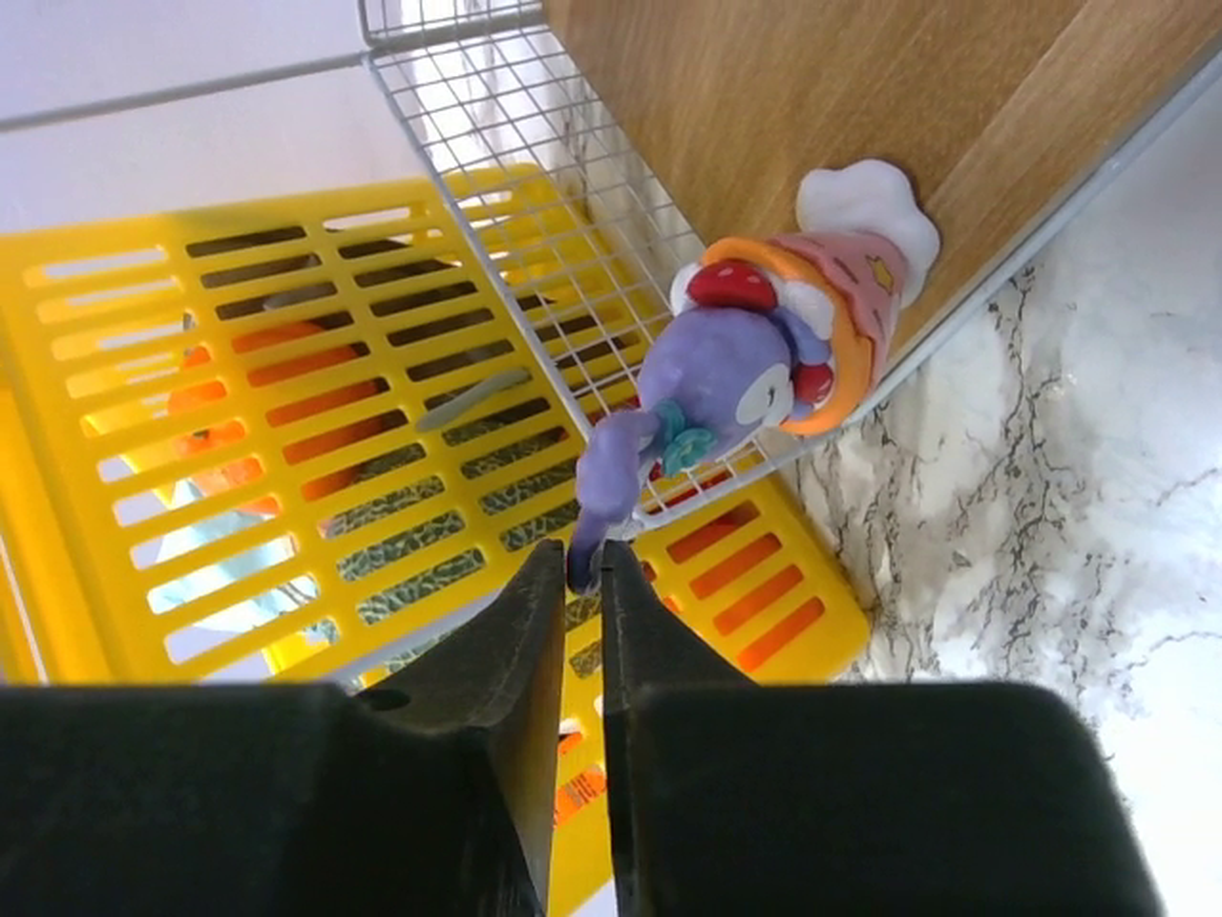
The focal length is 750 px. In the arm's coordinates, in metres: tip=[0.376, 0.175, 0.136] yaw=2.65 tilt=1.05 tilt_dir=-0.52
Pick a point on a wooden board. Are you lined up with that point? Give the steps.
Wooden board: at (999, 100)
Going straight down, the gripper lands at: (1000, 359)
Error right in the picture ~ -0.018 m
Error up in the picture ~ 0.061 m
Picture right, in the arm's axes = (cos(yaw), sin(yaw)) = (cos(2.65), sin(2.65)) = (-0.882, 0.472)
Picture up, in the arm's axes = (-sin(yaw), cos(yaw)) = (-0.472, -0.882)
Move = error right * picture right + error up * picture up = -0.018 * (-0.882, 0.472) + 0.061 * (-0.472, -0.882) = (-0.013, -0.062) m
Target = tip + move = (0.376, 0.175) + (-0.013, -0.062) = (0.363, 0.113) m
Distance to move = sqrt((-0.013)**2 + (-0.062)**2) = 0.063 m
Lined up (within 0.02 m)? 0.063 >= 0.02, so no
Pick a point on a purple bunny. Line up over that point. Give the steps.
Purple bunny: at (715, 383)
Going straight down, the gripper lands at: (1000, 359)
Error right in the picture ~ -0.006 m
Error up in the picture ~ 0.028 m (measured in the arm's xy plane; from this camera angle, the point appears below the landing spot)
Picture right, in the arm's axes = (cos(yaw), sin(yaw)) = (cos(2.65), sin(2.65)) = (-0.882, 0.472)
Picture up, in the arm's axes = (-sin(yaw), cos(yaw)) = (-0.472, -0.882)
Move = error right * picture right + error up * picture up = -0.006 * (-0.882, 0.472) + 0.028 * (-0.472, -0.882) = (-0.008, -0.028) m
Target = tip + move = (0.376, 0.175) + (-0.008, -0.028) = (0.368, 0.147) m
Distance to move = sqrt((-0.008)**2 + (-0.028)**2) = 0.029 m
Lined up before the move (within 0.02 m)? 0.029 >= 0.02, so no
